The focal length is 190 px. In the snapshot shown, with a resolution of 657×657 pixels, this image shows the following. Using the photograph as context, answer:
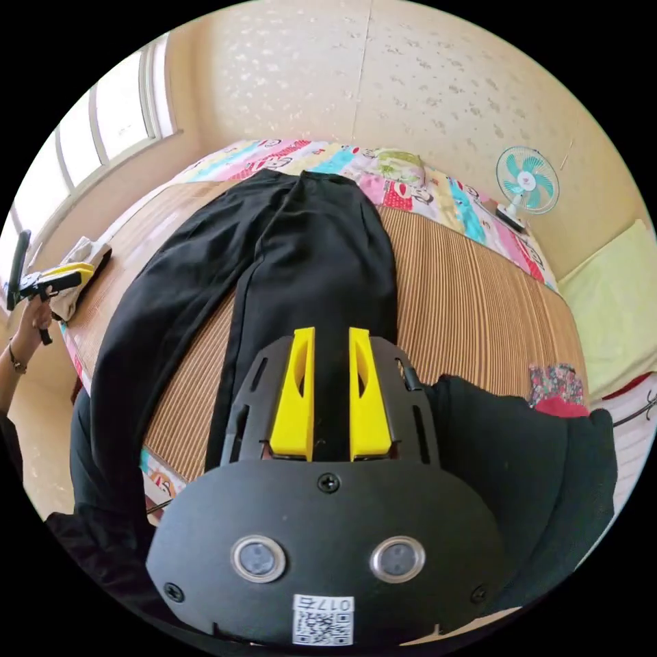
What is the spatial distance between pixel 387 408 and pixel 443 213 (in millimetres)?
678

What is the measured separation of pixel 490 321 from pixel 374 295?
0.824ft

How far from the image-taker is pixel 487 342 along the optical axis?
27.3cm

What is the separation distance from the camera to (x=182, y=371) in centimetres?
22.5

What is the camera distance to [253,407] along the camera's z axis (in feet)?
0.233

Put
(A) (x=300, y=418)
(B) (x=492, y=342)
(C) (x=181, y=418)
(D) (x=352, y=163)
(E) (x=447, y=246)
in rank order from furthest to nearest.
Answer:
(D) (x=352, y=163), (E) (x=447, y=246), (B) (x=492, y=342), (C) (x=181, y=418), (A) (x=300, y=418)

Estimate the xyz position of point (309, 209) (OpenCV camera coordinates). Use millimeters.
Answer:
(-42, -281, 368)

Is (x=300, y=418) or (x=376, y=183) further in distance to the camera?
(x=376, y=183)

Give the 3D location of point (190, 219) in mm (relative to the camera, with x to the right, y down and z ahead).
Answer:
(-351, -296, 355)

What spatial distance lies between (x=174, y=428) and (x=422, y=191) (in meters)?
0.931

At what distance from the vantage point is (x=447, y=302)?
0.298 meters

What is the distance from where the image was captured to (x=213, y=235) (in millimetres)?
323

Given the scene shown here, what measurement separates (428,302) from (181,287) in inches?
17.12

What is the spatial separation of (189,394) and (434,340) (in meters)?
0.366

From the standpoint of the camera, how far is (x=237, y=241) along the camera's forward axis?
315mm

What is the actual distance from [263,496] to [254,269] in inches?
12.32

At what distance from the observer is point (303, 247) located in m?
0.312

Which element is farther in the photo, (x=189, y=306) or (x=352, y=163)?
(x=352, y=163)

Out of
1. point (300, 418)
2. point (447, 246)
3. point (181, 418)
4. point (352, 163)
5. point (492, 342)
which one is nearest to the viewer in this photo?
point (300, 418)

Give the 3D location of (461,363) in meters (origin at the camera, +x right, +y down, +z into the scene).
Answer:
(0.208, 0.043, 0.253)

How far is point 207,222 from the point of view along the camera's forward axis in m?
0.342

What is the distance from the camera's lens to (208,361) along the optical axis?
0.772ft

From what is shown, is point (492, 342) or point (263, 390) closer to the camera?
point (263, 390)
